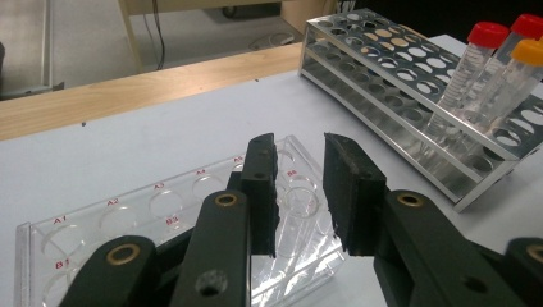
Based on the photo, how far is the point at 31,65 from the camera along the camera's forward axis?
1.512 meters

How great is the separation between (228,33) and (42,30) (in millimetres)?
1204

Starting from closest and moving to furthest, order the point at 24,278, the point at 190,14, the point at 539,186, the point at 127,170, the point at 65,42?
the point at 24,278
the point at 127,170
the point at 539,186
the point at 65,42
the point at 190,14

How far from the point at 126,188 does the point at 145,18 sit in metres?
2.141

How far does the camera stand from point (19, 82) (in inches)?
55.30

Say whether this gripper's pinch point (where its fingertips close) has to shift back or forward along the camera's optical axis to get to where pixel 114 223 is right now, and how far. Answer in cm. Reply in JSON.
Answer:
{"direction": "forward", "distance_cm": 2.7}

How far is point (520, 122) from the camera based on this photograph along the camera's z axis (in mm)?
220

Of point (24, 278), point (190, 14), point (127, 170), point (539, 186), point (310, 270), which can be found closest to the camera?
point (24, 278)

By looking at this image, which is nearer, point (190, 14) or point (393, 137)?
point (393, 137)

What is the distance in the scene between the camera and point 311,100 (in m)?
0.339

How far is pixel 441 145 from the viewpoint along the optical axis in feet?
0.782

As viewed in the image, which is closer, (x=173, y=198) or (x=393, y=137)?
(x=173, y=198)

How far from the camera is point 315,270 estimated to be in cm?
17.9

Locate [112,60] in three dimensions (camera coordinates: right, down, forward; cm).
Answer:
(-95.1, -55.6, 164.9)

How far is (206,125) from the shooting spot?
29.4cm

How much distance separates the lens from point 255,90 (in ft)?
1.128

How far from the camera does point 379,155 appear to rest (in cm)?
28.5

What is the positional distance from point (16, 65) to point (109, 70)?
0.469 meters

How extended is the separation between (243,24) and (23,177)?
2.131 m

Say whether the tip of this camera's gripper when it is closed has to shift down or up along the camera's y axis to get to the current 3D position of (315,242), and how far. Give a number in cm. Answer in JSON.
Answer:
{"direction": "down", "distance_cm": 4.4}

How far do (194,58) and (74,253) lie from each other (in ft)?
5.777

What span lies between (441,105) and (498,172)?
0.215 feet

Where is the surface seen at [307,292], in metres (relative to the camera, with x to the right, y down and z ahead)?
(0.025, 0.095, 0.190)

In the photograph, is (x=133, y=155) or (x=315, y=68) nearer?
(x=133, y=155)

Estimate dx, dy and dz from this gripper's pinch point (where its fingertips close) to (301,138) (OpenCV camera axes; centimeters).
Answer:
(2.2, -1.8, 18.2)

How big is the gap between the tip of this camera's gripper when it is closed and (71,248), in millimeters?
112

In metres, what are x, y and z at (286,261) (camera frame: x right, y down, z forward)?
(0.007, 0.053, 0.136)
